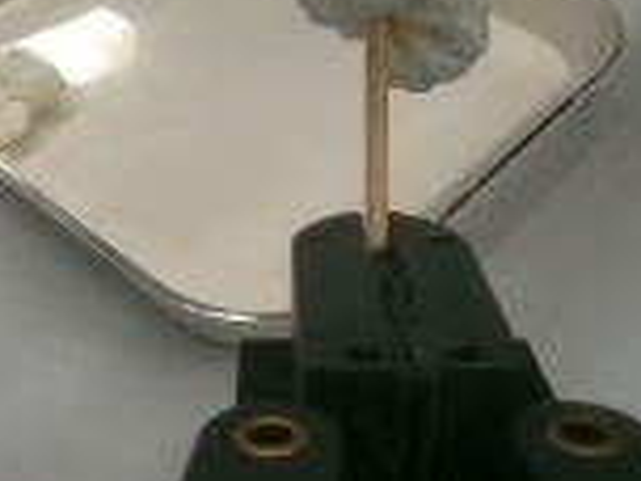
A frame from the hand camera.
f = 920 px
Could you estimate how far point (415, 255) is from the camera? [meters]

Looks like 0.098m.

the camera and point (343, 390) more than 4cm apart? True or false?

True

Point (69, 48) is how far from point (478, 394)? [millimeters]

Roughly 185mm.

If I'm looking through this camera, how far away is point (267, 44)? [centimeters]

Roughly 24.2cm.

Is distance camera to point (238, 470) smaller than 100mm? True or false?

True

